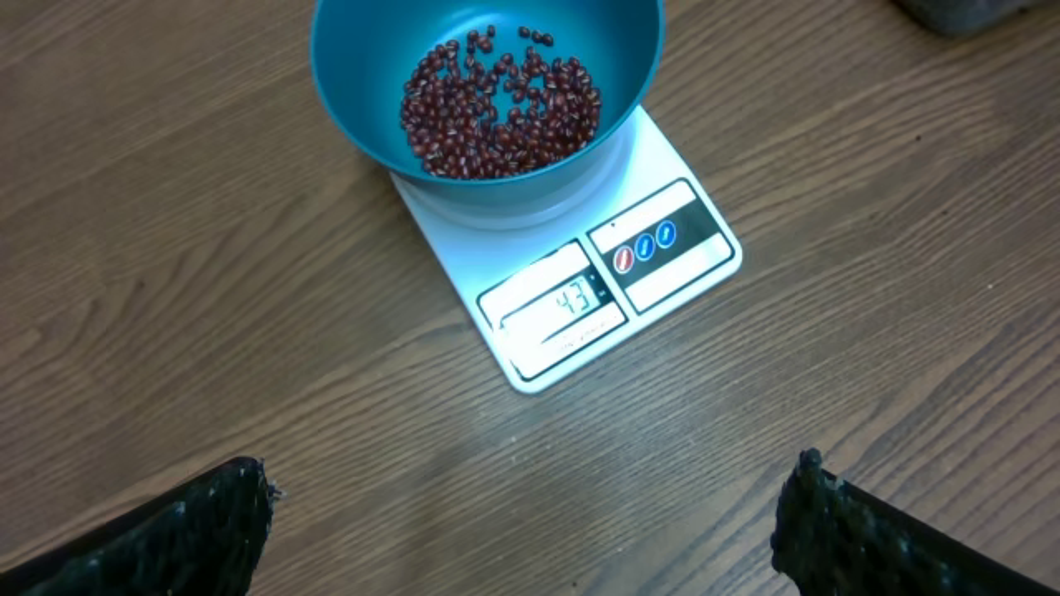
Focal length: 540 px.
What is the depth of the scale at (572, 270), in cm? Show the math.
Real size: about 15.2 cm
Edge pixels: (457, 289), (681, 158)
Apparent size = sqrt((681 - 457)^2 + (289 - 158)^2) = 259 px
Distance = focal length * real size / apparent size = 540 * 15.2 / 259 = 31.7 cm
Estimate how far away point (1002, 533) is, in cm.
27.6
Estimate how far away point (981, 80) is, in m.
0.342
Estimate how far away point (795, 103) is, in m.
0.346
